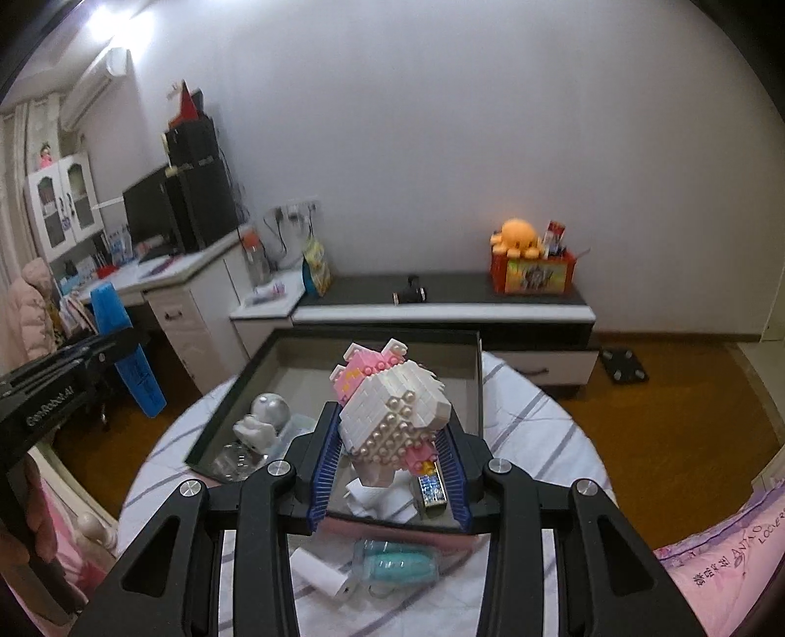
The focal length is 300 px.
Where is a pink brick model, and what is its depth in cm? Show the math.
Position in the image: (396, 407)
Edges: (340, 424), (442, 390)
Apparent size = √((442 - 340)² + (424 - 390)²) = 108 px
Physical size ≈ 3.7 cm
Distance from the camera = focal length × physical size / apparent size = 300 × 3.7 / 108 = 10.3 cm
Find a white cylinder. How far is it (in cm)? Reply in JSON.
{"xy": [328, 580], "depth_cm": 16.5}
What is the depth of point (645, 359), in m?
1.197
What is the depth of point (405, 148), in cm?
103.0
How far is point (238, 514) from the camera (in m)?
0.055
